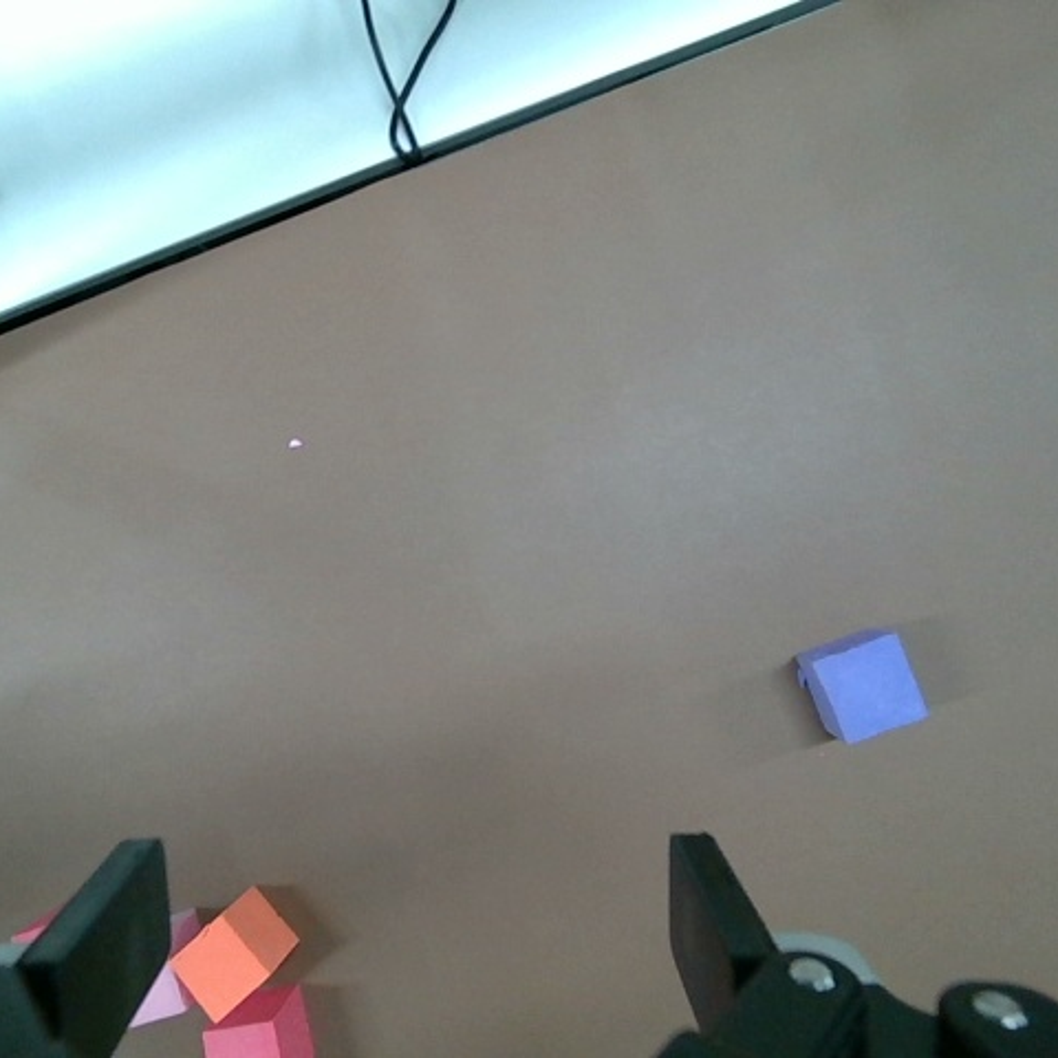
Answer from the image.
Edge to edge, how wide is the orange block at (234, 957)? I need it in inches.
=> About 2.3 inches, judging by the image.
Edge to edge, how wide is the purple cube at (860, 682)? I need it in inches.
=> About 2.7 inches, judging by the image.
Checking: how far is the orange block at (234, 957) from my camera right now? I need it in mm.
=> It's about 641 millimetres away.
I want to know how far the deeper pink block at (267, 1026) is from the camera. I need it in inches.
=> 25.3 inches.
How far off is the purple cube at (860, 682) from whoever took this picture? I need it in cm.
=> Looks like 58.6 centimetres.
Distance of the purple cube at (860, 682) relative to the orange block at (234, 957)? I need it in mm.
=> Roughly 502 millimetres.
